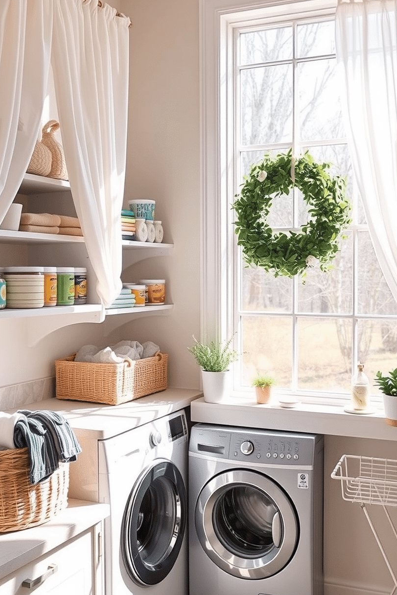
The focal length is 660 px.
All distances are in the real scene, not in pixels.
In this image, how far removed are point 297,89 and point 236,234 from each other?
73 centimetres

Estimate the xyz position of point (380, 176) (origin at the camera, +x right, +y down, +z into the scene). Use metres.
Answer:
(0.74, -0.49, 2.70)

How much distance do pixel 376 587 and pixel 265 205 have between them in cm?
178

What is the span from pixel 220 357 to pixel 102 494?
89 centimetres

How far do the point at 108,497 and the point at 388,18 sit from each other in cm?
218

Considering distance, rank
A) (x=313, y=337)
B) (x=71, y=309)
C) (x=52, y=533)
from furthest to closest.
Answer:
1. (x=313, y=337)
2. (x=71, y=309)
3. (x=52, y=533)

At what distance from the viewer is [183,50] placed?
322cm

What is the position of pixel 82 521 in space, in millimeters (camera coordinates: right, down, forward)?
(-384, 745, 2190)

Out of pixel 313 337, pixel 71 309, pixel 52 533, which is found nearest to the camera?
pixel 52 533

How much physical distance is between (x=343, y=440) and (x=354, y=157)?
1234 mm

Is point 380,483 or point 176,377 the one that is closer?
point 380,483

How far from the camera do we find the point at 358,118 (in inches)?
109

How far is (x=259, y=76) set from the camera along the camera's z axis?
10.5 ft

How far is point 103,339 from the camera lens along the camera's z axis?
3.37 m

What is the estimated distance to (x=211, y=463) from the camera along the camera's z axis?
2.86 m

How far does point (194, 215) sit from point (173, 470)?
1200 mm

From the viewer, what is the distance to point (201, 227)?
3.17 m

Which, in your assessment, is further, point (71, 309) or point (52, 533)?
point (71, 309)

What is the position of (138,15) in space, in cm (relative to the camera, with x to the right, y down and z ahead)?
(-30, -139, 333)

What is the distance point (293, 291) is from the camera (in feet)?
10.3

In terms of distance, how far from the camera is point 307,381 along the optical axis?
3110mm

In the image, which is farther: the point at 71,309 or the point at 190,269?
the point at 190,269

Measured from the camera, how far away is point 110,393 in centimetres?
281
